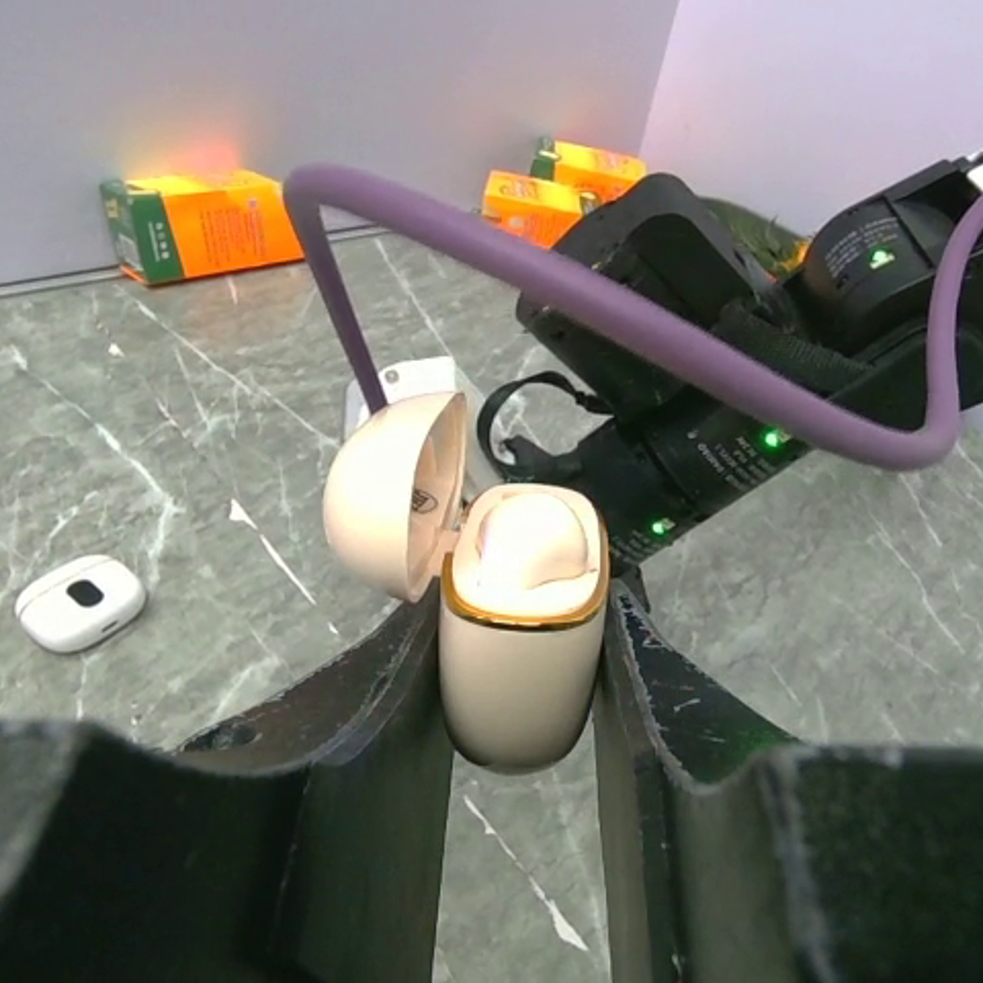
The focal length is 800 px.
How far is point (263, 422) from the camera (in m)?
0.552
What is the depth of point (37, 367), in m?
0.546
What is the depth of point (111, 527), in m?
0.459
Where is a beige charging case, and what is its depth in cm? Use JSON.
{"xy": [519, 650], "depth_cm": 9.8}
